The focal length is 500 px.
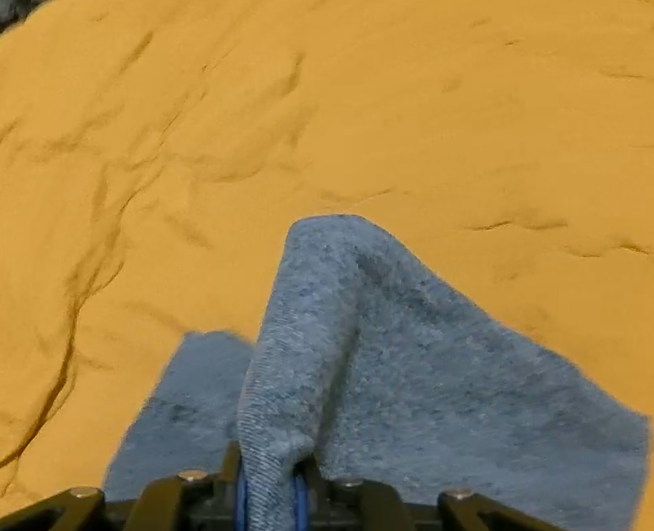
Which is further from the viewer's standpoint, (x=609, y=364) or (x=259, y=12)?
(x=259, y=12)

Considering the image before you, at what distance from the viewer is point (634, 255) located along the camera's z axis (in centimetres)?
39.5

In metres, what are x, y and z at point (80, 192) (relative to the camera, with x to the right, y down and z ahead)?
(-0.232, -0.075, 0.441)

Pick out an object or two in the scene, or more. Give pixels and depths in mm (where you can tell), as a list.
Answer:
- pants (412, 383)
- bedspread (344, 52): 572 mm

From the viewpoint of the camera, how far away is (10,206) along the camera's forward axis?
434 millimetres

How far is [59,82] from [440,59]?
0.452m

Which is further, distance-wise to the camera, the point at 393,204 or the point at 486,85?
the point at 486,85

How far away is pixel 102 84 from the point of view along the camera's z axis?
20.84 inches

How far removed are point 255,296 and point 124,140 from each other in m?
0.240

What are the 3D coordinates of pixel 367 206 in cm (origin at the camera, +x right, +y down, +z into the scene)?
(3.4, -5.0, 43.0)

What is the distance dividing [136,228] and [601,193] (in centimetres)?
43.0

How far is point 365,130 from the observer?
0.488m

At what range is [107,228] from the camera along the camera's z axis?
0.418 m

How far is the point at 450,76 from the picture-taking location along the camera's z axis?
542 mm

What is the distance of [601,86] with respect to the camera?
54.0 cm

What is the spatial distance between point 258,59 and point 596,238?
410mm

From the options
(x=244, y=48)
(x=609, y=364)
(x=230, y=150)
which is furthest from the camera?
(x=244, y=48)

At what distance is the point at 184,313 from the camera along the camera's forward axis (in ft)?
1.213
